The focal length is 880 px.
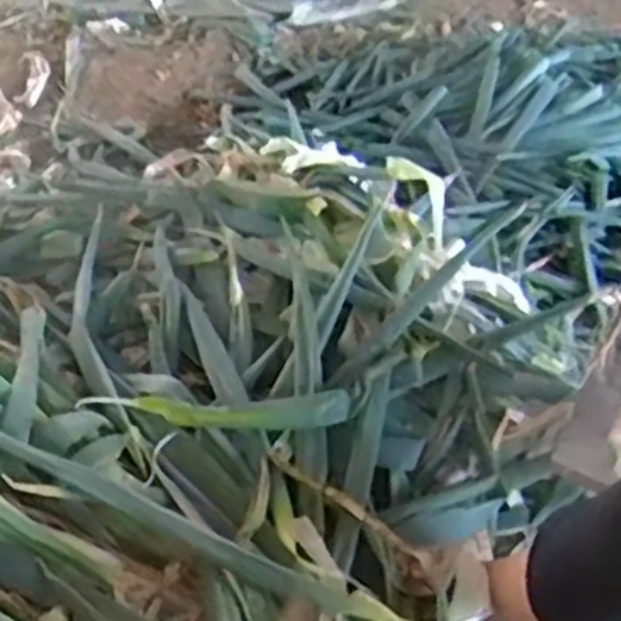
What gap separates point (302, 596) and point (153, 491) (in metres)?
0.21

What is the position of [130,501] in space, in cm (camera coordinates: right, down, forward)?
(-17.6, 18.7, 83.1)

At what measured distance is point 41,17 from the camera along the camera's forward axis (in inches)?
100.32

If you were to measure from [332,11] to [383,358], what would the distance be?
1733 mm

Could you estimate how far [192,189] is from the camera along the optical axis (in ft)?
4.72

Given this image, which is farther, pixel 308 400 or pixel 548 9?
pixel 548 9

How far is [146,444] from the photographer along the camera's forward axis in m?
1.01

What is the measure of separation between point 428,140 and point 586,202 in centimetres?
33.8

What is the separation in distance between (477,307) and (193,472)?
56.4 cm

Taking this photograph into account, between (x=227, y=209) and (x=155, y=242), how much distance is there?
4.90 inches

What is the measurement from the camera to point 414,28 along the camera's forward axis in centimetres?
237.3

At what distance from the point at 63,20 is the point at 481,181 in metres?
1.44

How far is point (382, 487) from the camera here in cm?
101.2

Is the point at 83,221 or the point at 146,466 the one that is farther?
the point at 83,221

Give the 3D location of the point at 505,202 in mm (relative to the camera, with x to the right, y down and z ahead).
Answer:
(352, -194, 1669)

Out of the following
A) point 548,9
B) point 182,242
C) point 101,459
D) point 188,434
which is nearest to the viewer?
point 101,459

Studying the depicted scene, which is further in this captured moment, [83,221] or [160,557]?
[83,221]

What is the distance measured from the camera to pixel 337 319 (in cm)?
118.7

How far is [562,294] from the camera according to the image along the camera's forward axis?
1483 millimetres

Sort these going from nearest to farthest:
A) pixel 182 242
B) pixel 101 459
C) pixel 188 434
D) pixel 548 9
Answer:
pixel 101 459 < pixel 188 434 < pixel 182 242 < pixel 548 9

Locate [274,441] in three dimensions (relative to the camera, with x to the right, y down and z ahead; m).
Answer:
(-0.043, 0.151, 0.998)

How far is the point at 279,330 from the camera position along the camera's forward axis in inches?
48.56

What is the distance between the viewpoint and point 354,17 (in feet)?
8.35
